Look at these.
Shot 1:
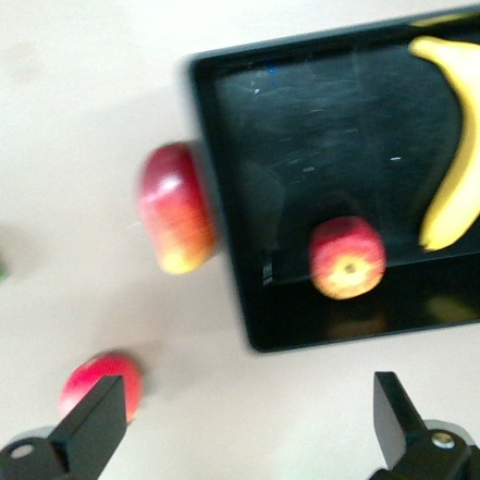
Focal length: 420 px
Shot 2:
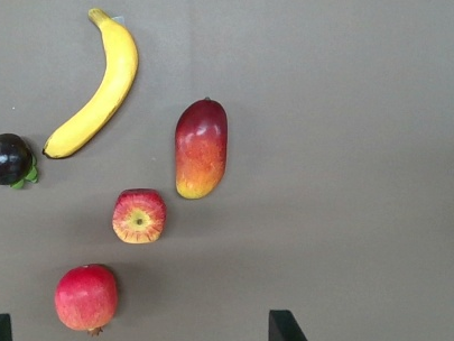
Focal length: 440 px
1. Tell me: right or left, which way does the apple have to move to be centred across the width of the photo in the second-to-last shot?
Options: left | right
left
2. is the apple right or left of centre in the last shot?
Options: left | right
left
